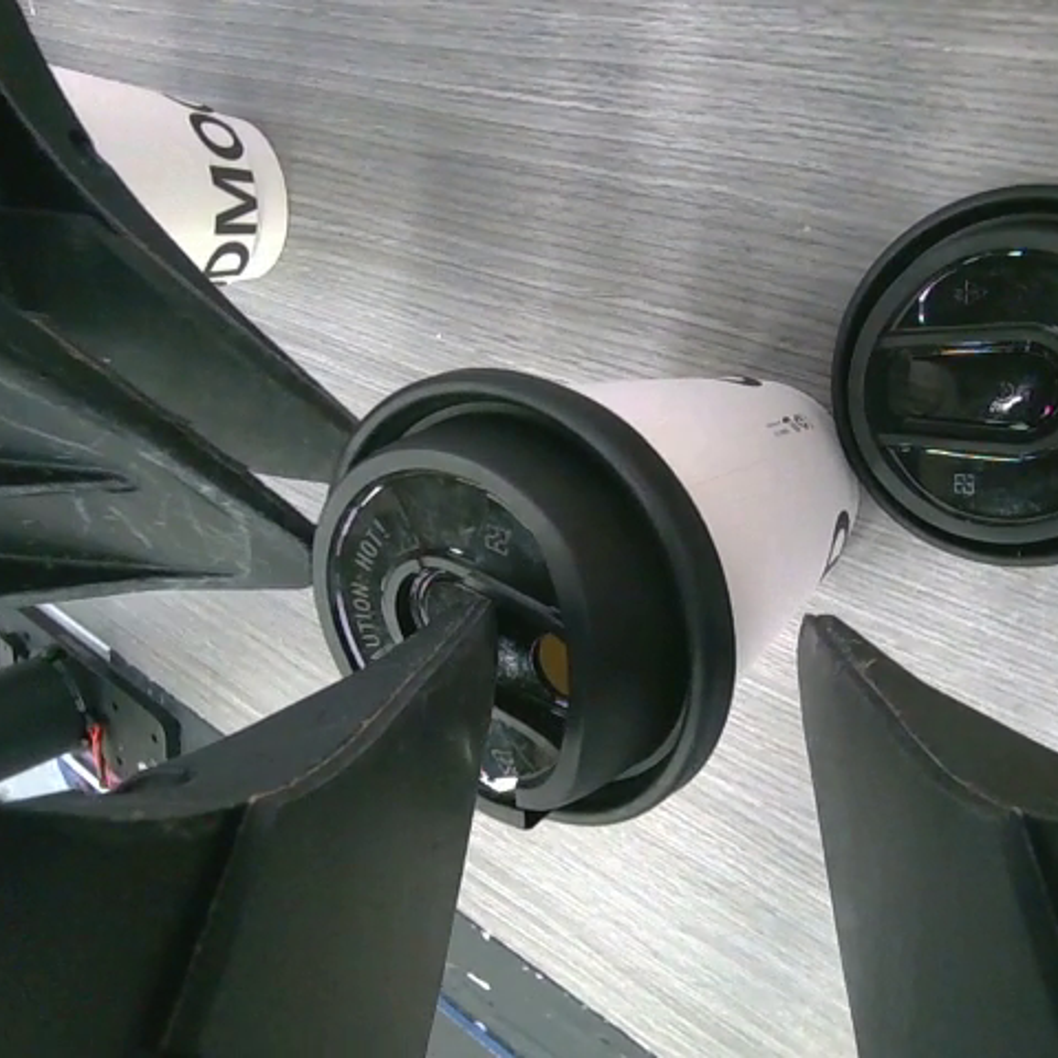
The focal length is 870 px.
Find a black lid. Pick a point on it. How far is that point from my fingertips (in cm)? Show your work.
Where the fingertips would meet: pixel (643, 632), depth ≈ 14.9 cm
Black lid: pixel (1037, 358), depth ≈ 18.8 cm
Ahead = object depth - fingertip depth = 18.8 - 14.9 = 3.9 cm
Right of the fingertips ≈ 8.5 cm
Down from the fingertips ≈ -5.5 cm
Straight-line distance = sqrt(ahead^2 + right^2 + down^2) = sqrt(3.9^2 + 8.5^2 + (-5.5)^2) = 10.8 cm
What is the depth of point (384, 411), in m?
0.159
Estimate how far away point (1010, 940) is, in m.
0.062
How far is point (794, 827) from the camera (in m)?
0.277
